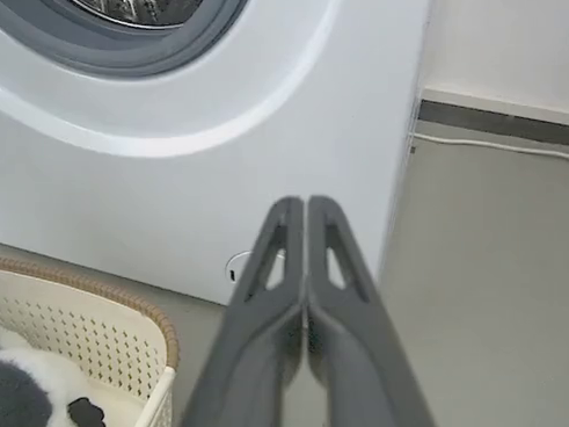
> Which is closer to where the photo was taken from, the point at (519, 296) or the point at (505, 41)? Return JSON.
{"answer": "point at (519, 296)"}
> Need the closer of the point at (542, 426) and the point at (16, 371) to the camera. Return JSON.
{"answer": "point at (16, 371)"}
> Depth-wise, which is further back, the point at (51, 308) or the point at (14, 386)? Return JSON.
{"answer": "point at (51, 308)"}
> the depth at the point at (81, 0)? Report lengths in centimetres. Return JSON.
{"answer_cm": 56.8}
> how far is it the point at (16, 371) to the point at (81, 0)
Report lengths in centimetres. Return JSON.
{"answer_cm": 36.4}
> Determine the distance from the point at (505, 41) to the point at (542, 426). Report lengths in centimetres. Return JSON.
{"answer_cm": 58.7}
